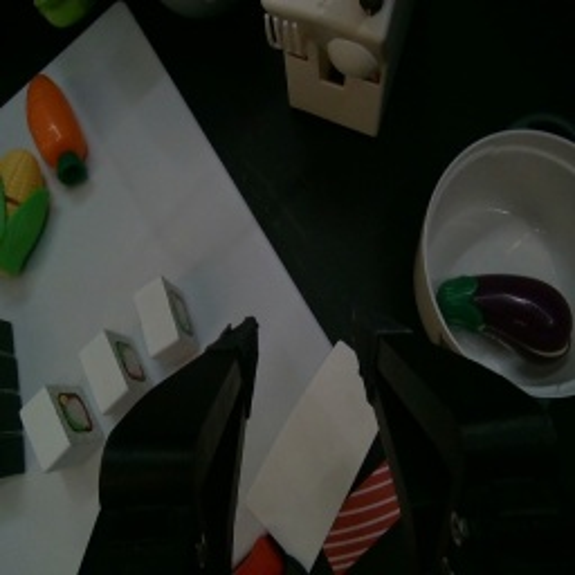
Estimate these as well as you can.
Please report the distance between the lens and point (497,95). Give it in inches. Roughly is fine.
About 10 inches
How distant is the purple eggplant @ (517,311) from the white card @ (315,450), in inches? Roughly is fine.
About 5 inches
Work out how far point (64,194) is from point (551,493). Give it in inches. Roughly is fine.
About 13 inches
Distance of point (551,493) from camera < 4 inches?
Yes
